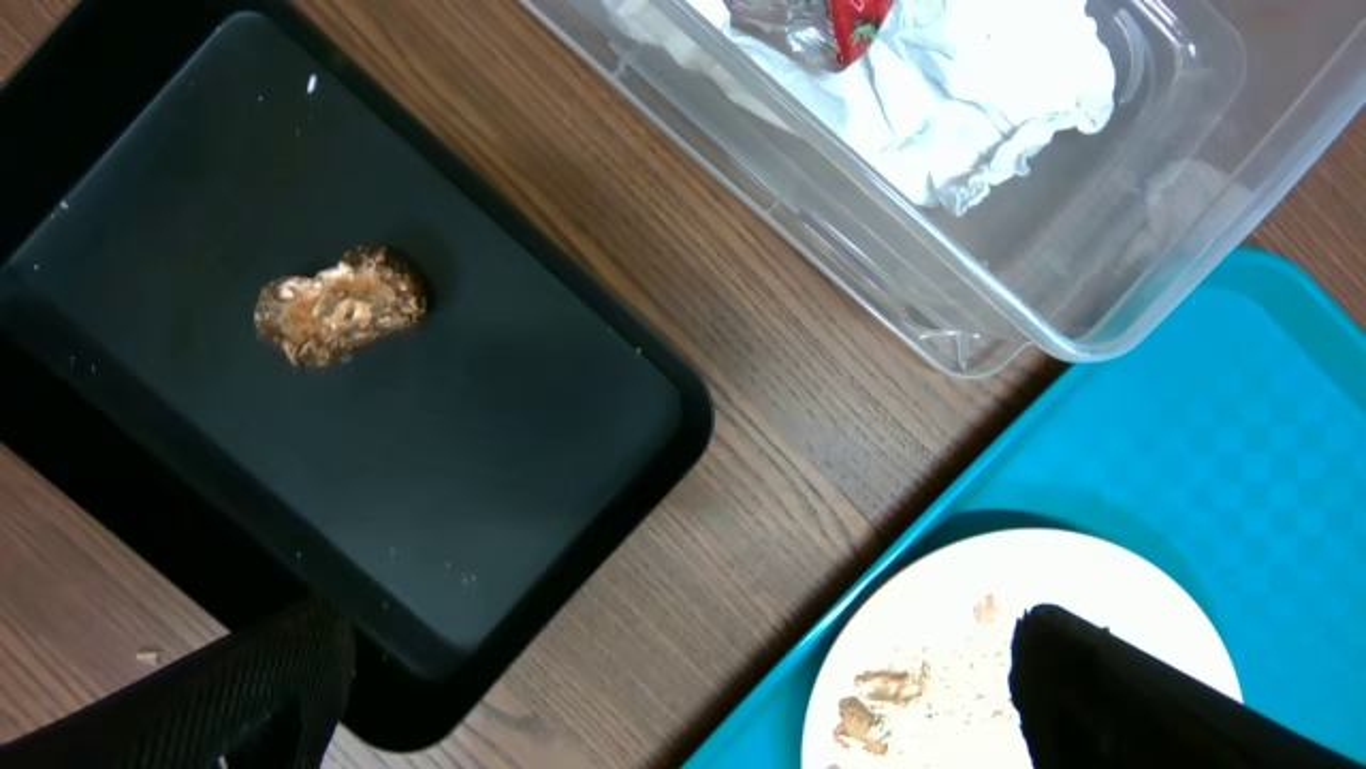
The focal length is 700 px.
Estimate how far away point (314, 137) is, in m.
0.29
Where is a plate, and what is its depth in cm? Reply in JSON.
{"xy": [931, 629], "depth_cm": 29.6}
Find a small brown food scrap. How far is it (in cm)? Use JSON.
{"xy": [329, 312], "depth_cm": 26.6}
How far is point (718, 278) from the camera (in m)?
0.30
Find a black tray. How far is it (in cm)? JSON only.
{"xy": [423, 481], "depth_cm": 29.4}
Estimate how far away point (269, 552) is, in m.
0.29
